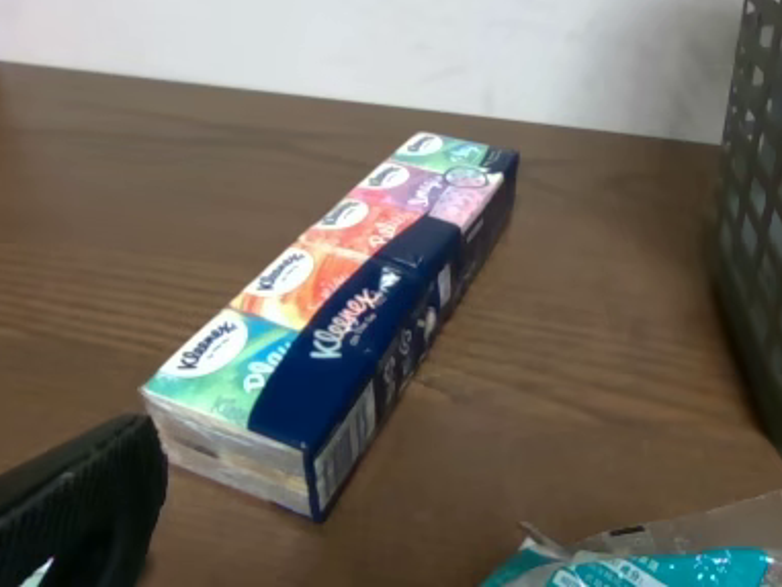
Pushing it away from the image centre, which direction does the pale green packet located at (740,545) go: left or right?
Right.
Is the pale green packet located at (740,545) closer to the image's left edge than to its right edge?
No.
